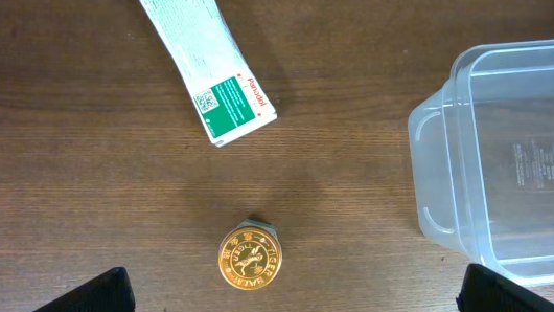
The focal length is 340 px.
camera range to the spot at pixel (26, 245) = 10 in
the spot at pixel (323, 125) depth value = 11 in
sensor-to-spot at pixel (32, 297) distance = 10 in
